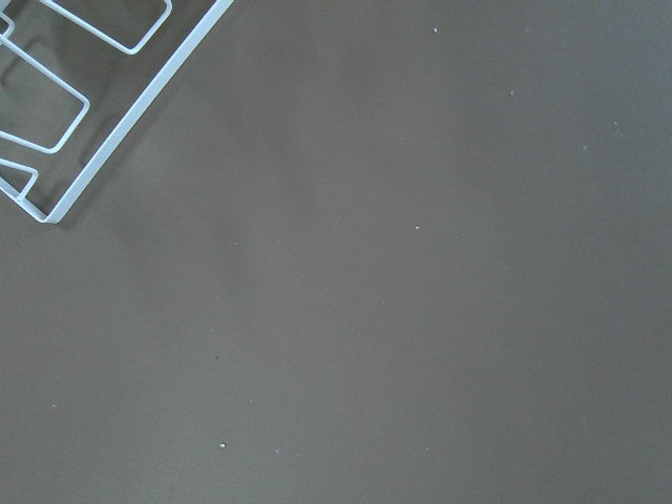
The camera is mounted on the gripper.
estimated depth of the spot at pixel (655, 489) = 32.1 cm
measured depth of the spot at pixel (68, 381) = 34.5 cm
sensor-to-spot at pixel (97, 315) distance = 34.3 cm
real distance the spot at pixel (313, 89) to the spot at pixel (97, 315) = 21.8 cm
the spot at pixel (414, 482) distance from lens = 33.1 cm
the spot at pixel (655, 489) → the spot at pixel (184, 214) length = 36.7 cm
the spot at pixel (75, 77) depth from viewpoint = 34.1 cm
